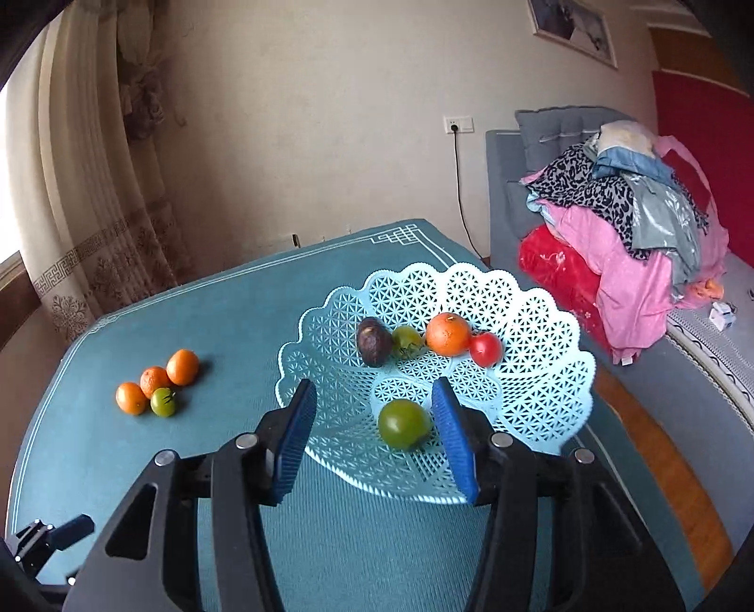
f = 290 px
- A person stands across from the camera looking straight at it. To that person, is the green tomato at 163,398 on the left or right side of the orange fruit at 448,334?
- Right.
- With a barrier placed midway between the green tomato at 163,398 and the orange fruit at 448,334, which side of it in the image, right or left, would the arm reach to grab the orange fruit at 448,334?
- Right.
- Which way should the light blue lattice basket at 535,396 slide to get farther from the centre of the photo, right or left?
- Right.
- To put the light blue lattice basket at 535,396 dead centre, is aiming the camera a bit more to the right the correct fix?
- Yes.
